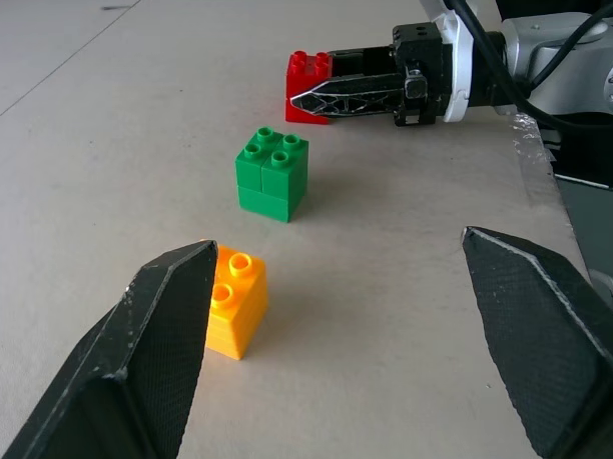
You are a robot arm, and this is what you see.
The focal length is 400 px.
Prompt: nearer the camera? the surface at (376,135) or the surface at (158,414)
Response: The surface at (158,414).

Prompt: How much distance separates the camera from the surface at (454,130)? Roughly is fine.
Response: 29 cm.

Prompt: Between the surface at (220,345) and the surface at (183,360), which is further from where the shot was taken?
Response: The surface at (220,345).

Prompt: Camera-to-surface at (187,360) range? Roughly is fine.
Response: 8 cm.

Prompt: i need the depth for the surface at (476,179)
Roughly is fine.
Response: 25 cm.

